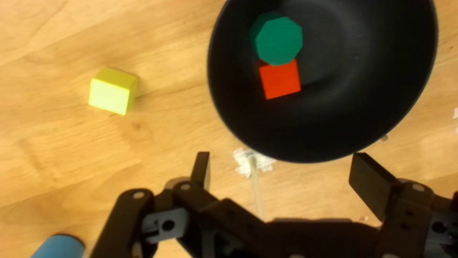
Of the two, the green block at 276,32 and the yellow block at 113,83, the farther is the yellow block.
Measured across, the green block at 276,32 comes to 45 millimetres.
